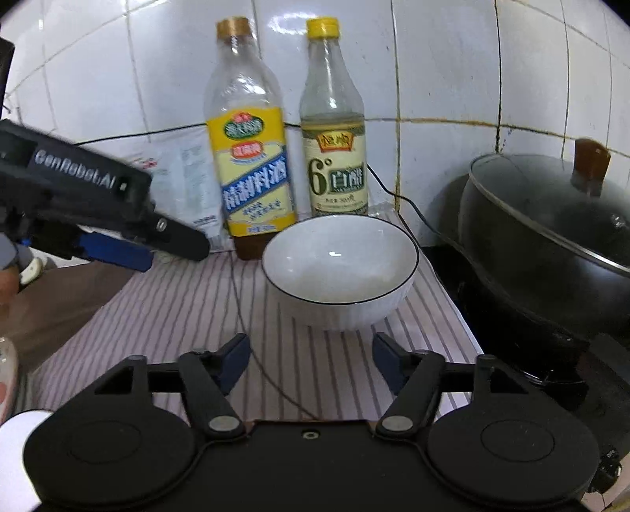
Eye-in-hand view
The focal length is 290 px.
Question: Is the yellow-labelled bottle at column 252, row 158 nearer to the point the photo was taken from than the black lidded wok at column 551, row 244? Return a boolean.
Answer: False

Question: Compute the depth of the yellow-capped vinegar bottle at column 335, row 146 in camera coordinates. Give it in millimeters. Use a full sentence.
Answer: The distance from the camera to the yellow-capped vinegar bottle at column 335, row 146 is 259 millimeters.

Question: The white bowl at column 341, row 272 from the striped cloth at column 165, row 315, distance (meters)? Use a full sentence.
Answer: The estimated distance from the striped cloth at column 165, row 315 to the white bowl at column 341, row 272 is 0.175 meters.

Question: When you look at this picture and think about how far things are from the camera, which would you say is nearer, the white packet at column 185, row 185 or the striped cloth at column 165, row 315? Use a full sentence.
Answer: In the depth comparison of the white packet at column 185, row 185 and the striped cloth at column 165, row 315, the closer one is the striped cloth.

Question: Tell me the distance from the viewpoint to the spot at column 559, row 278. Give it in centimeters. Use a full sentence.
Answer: From the lens, the spot at column 559, row 278 is about 15.0 centimeters away.

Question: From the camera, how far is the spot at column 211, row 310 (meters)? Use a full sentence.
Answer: The spot at column 211, row 310 is at a depth of 0.265 meters.

